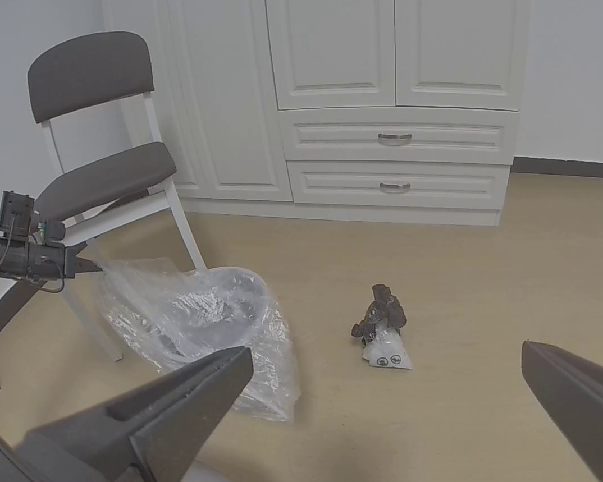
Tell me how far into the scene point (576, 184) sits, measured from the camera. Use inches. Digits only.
40.5
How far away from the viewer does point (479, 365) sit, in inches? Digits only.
22.0
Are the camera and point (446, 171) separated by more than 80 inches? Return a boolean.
false
